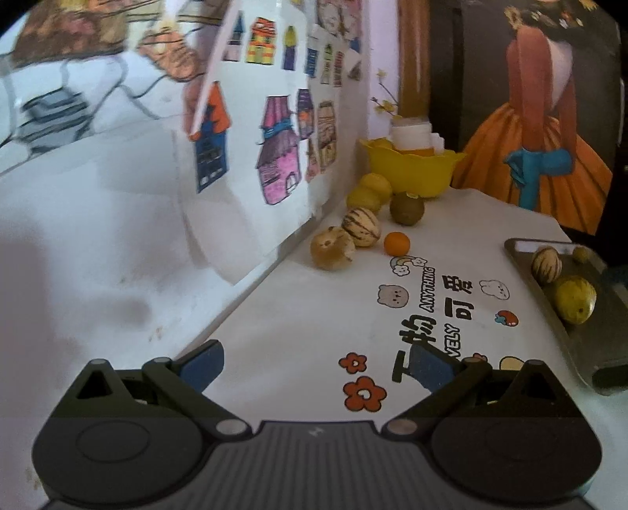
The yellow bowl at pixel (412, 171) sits 486 mm from the camera.
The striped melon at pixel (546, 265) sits 290 mm from the camera.
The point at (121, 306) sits 150 mm from the camera.
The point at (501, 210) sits 527 mm from the camera.
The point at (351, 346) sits 232 mm from the camera.
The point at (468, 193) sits 604 mm from the camera.
